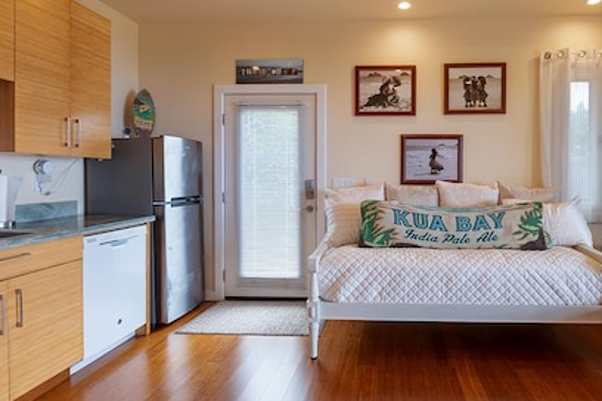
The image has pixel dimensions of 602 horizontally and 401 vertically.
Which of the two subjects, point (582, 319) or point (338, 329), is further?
point (338, 329)

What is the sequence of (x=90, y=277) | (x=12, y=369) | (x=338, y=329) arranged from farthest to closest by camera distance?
1. (x=338, y=329)
2. (x=90, y=277)
3. (x=12, y=369)

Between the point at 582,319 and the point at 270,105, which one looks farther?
the point at 270,105

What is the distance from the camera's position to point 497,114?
3363 mm

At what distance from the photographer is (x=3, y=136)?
2480 mm

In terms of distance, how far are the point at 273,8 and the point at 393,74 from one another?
1.15 m

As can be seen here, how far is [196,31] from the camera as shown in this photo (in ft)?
12.8

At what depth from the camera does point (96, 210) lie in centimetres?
341

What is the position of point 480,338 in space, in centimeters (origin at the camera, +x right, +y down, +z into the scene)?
(130, 99, 280)

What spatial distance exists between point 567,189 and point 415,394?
7.28ft

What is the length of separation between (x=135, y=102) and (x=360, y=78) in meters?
1.94

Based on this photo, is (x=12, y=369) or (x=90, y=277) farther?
(x=90, y=277)

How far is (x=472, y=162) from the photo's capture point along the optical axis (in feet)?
11.2

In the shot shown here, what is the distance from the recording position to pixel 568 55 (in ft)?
10.1

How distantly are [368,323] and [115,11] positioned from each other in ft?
11.0

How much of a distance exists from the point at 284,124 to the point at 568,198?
8.42 feet

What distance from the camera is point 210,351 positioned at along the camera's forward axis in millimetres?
2830

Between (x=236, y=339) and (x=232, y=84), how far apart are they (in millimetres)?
2206

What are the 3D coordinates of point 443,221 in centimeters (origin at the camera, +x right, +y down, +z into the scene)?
(104, 15, 282)

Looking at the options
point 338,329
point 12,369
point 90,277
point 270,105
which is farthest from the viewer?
point 270,105

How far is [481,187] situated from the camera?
10.5ft

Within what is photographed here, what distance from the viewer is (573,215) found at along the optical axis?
279 centimetres

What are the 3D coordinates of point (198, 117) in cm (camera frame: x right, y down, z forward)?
(-90, -77, 393)
